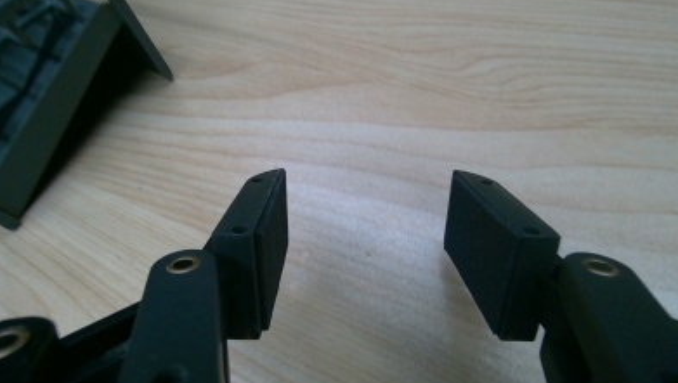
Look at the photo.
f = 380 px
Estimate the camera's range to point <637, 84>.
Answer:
Approximately 13.8 centimetres.
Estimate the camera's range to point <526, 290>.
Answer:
Approximately 7.3 centimetres.
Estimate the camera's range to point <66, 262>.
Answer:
Approximately 14.1 centimetres.
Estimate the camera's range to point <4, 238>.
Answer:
Approximately 15.0 centimetres.
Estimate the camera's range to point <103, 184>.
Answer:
Approximately 15.7 centimetres.
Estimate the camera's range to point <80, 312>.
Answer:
Approximately 12.9 centimetres.
